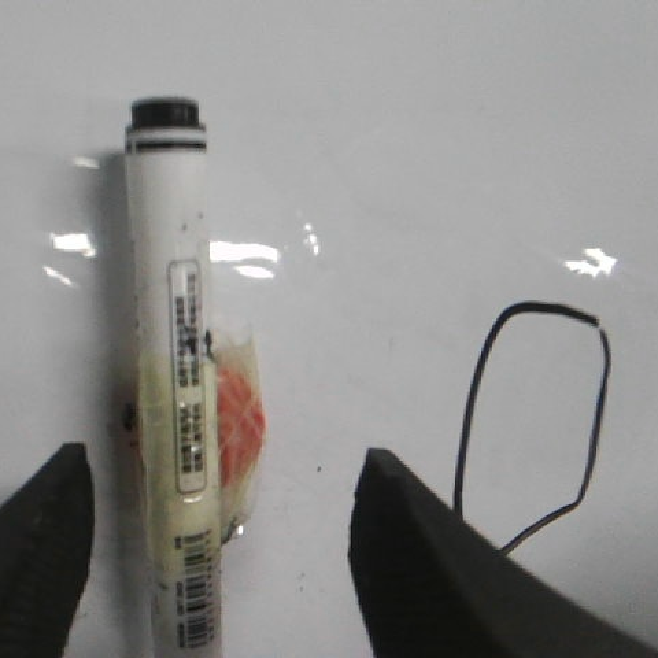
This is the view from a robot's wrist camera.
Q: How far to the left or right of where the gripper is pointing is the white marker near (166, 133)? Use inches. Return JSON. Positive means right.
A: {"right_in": -0.4}
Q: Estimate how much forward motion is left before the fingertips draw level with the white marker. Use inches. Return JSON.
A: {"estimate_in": 0.7}
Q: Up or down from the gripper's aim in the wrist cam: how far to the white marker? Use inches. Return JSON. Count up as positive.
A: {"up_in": 2.3}
